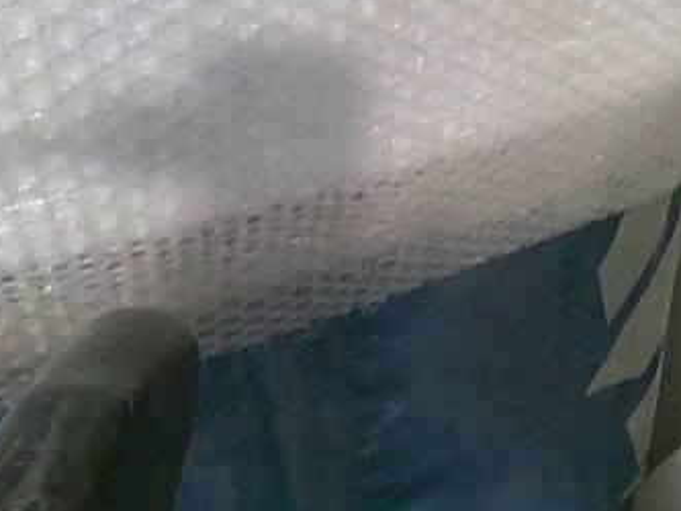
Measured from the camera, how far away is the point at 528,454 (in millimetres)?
419

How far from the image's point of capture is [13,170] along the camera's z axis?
20.7cm

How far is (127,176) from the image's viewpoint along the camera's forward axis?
222 mm

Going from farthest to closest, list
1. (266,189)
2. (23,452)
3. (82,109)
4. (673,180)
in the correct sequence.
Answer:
1. (673,180)
2. (266,189)
3. (82,109)
4. (23,452)

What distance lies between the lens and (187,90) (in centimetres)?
21.2

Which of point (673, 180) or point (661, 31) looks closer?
point (661, 31)

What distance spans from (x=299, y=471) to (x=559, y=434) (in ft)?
0.511

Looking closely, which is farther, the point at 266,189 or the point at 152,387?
the point at 266,189

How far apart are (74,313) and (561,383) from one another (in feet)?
0.825

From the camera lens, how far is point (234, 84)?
21.7 centimetres

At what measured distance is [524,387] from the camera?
39.3cm

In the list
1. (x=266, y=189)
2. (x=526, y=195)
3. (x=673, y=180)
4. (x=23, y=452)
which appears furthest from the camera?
(x=673, y=180)

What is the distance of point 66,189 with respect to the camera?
0.217 metres

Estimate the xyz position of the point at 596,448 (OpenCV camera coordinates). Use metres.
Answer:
(0.143, 0.108, 0.451)

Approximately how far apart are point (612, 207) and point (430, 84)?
144 mm

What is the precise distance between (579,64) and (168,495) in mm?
226

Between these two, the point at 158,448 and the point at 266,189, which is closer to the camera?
the point at 158,448

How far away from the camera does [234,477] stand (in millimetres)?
330

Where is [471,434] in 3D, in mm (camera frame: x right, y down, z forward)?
(63, 85, 389)

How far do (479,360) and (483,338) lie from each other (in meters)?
0.013

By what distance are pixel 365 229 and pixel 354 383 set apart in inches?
3.26

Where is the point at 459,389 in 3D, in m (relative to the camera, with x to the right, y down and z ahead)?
(0.054, 0.061, 0.369)

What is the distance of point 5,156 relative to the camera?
203mm
